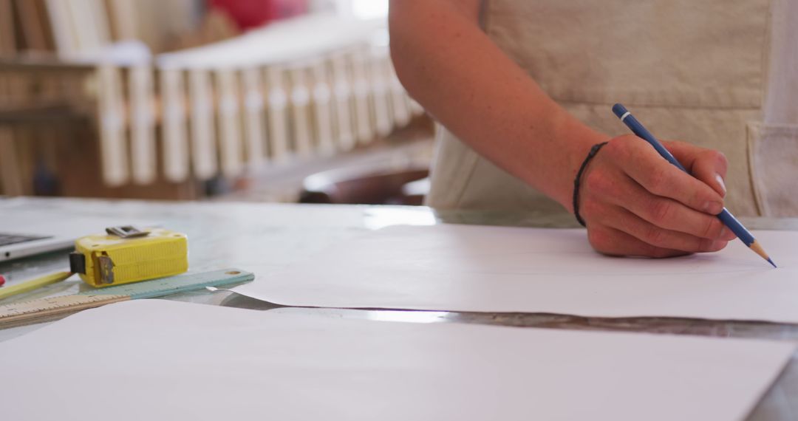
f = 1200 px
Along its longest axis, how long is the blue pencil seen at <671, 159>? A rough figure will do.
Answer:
Maybe 0.15 metres.
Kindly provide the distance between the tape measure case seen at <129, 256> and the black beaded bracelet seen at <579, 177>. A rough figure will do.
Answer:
My estimate is 0.32 metres.
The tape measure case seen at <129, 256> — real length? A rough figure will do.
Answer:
Around 0.08 metres, longest side.
